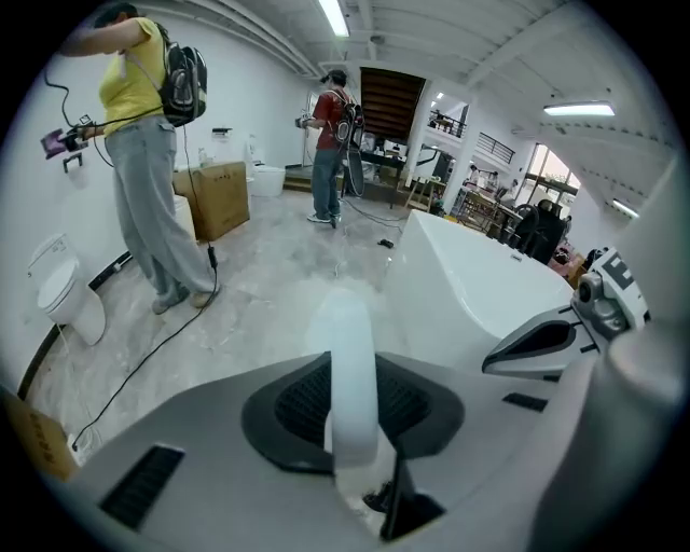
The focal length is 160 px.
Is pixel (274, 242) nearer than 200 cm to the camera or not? Yes.
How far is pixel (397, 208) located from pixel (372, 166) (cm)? Roughly 107.5 cm.
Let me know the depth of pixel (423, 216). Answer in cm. It's 71.2 cm away.
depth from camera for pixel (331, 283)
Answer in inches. Looks like 41.0 in.
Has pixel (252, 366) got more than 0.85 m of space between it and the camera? No.
